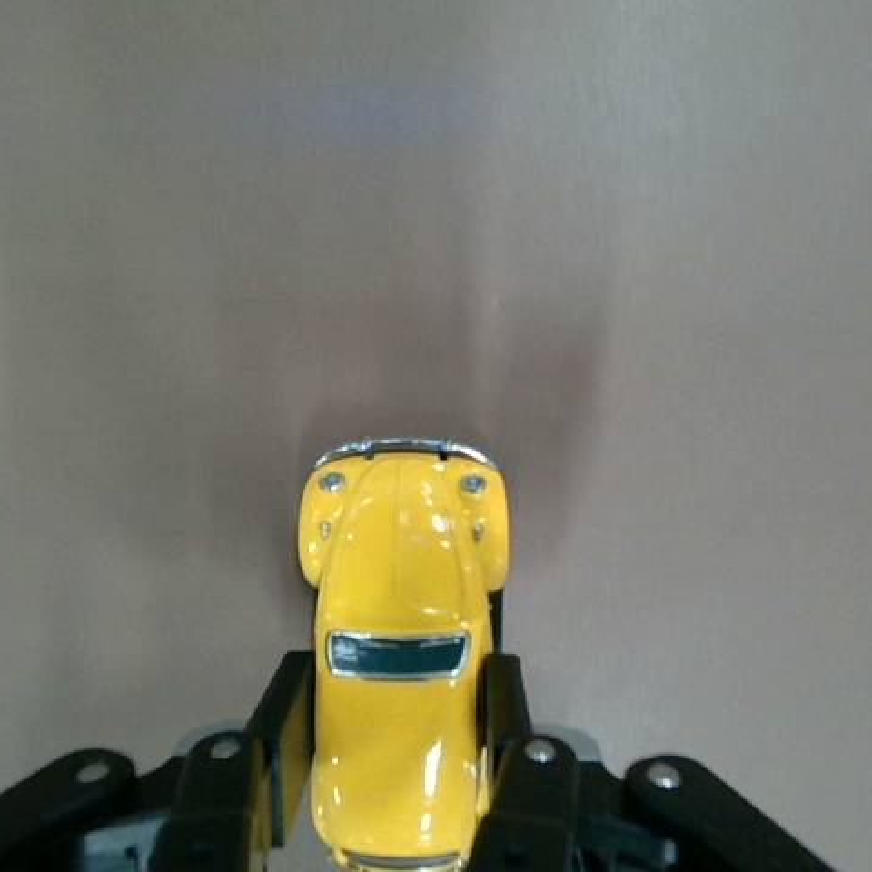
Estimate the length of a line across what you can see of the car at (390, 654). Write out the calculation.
Actual size ≈ 3.5 cm
Endpoints: (317, 654), (487, 654)
Size in the image = 487 - 317 = 170 px
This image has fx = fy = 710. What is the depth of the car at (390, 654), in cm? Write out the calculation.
Distance from the camera = focal length * actual size / size in the image = 710 * 3.5 / 170 = 14.6 cm
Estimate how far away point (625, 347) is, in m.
0.158
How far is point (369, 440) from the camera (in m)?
0.160
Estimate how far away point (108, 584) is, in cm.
16.6
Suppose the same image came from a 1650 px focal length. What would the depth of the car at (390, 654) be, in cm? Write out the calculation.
Distance from the camera = focal length * actual size / size in the image = 1650 * 3.5 / 170 = 34.0 cm
